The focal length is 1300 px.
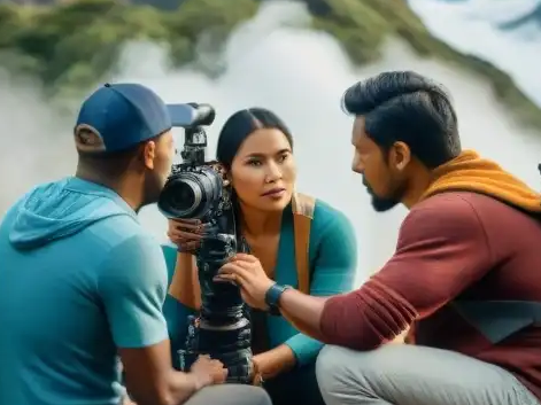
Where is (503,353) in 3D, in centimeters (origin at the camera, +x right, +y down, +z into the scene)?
(70, 46, 389)

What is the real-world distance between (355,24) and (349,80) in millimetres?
788

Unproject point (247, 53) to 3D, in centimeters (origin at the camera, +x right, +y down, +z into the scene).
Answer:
(-20, -132, 1157)

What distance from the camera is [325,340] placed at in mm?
3873

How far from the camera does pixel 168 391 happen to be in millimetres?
3899

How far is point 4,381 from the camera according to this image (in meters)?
3.85

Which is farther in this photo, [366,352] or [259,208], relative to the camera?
[259,208]

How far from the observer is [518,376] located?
12.7ft

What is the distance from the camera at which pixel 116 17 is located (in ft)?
38.4

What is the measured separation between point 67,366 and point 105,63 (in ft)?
25.7

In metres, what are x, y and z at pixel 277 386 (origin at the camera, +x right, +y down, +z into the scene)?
(0.02, 0.64, 4.56)

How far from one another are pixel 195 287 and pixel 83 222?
882 millimetres

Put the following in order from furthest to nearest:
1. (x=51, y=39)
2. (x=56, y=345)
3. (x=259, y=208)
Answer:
(x=51, y=39) > (x=259, y=208) > (x=56, y=345)

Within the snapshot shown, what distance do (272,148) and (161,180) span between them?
54 centimetres

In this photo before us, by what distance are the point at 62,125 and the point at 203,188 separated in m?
7.07

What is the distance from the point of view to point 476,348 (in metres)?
3.95

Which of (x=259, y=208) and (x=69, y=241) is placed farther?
(x=259, y=208)

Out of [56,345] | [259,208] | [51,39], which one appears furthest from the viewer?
[51,39]

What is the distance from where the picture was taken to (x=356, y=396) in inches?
151

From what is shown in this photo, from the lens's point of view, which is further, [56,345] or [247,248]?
[247,248]

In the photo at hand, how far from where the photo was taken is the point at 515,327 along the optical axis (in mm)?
3903

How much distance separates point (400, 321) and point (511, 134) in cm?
842

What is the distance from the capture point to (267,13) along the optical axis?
11927 millimetres
